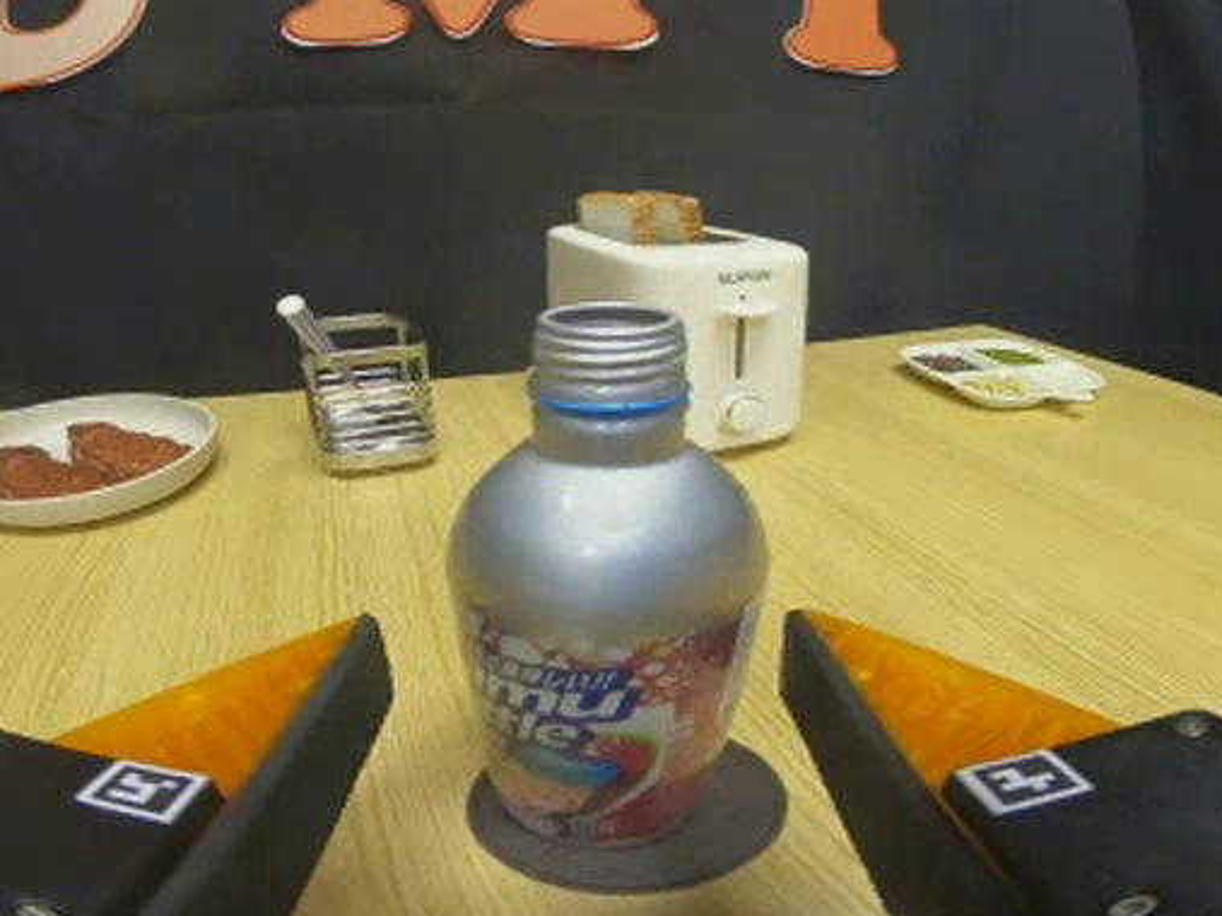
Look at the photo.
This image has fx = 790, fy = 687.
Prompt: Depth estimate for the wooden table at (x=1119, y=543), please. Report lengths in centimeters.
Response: 31.2 centimeters

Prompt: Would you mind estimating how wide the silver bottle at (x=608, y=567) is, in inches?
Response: 2.5 inches

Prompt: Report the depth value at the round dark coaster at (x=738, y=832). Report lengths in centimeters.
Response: 17.6 centimeters

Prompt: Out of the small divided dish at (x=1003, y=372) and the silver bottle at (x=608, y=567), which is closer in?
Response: the silver bottle

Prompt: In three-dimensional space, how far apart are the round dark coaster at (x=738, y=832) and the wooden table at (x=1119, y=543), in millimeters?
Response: 273 millimeters

